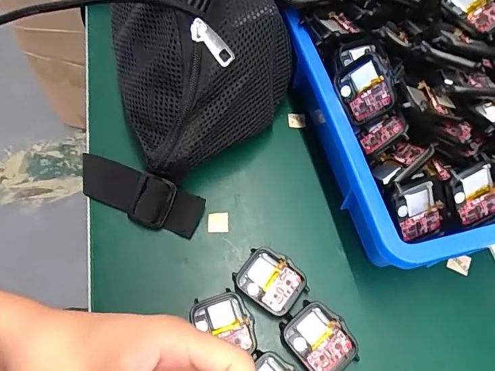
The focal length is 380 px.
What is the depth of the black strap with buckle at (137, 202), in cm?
29.6
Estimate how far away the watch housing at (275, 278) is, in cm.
27.3
